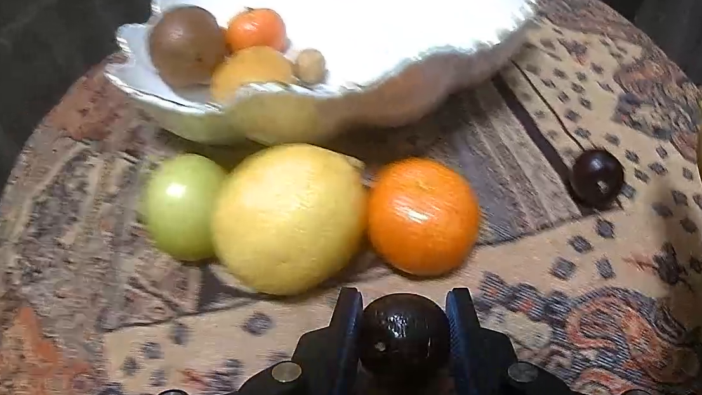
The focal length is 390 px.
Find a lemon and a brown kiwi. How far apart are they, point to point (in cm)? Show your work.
Lemon: pixel (289, 214), depth: about 12.6 cm
Brown kiwi: pixel (187, 45), depth: about 19.7 cm
Gap across the image: about 13.5 cm
Depth gap = 19.7 - 12.6 = 7.1 cm
Straight-line distance = sqrt(gap across the image^2 + depth gap^2) = sqrt(13.5^2 + 7.1^2) = 15.3 cm
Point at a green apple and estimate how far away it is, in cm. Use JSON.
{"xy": [180, 197], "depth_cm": 14.5}
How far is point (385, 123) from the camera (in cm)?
17.6
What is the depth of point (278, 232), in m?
0.125
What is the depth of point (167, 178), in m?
0.147
